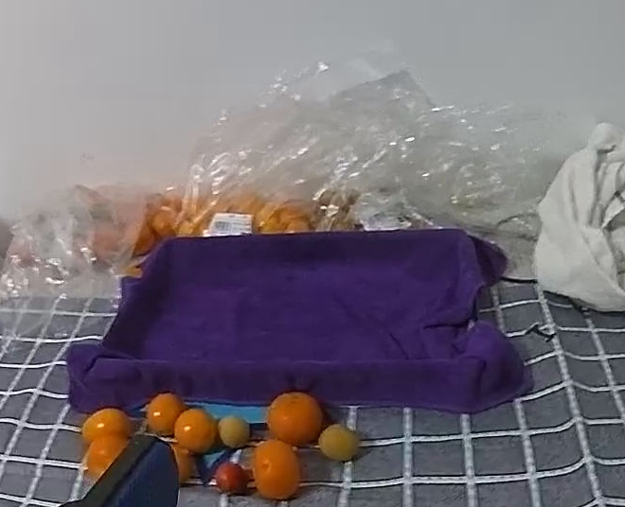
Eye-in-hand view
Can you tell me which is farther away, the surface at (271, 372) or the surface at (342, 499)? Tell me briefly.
the surface at (271, 372)
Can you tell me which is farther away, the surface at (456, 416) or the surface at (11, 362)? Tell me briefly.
the surface at (11, 362)
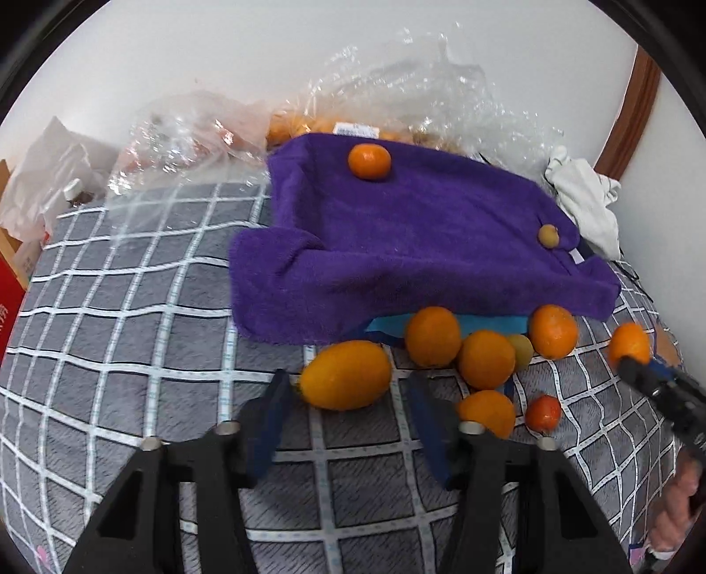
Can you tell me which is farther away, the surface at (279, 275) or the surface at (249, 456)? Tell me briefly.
the surface at (279, 275)
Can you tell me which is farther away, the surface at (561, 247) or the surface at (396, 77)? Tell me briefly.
the surface at (396, 77)
